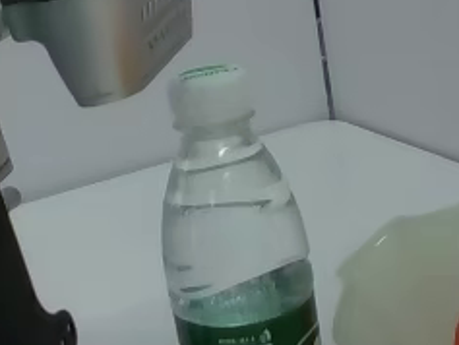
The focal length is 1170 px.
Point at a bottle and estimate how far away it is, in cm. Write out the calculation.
Pixel: (239, 272)
Opposite edges: (169, 294), (310, 270)
Size in pixels = √((310 − 169)² + (294 − 270)²) = 143 px
Actual size ≈ 5.8 cm
Depth = focal length × actual size ÷ size in pixels = 1170 × 5.8 ÷ 143 = 47.5 cm
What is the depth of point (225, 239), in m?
0.462
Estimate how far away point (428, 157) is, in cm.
87.0
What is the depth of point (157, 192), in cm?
90.4
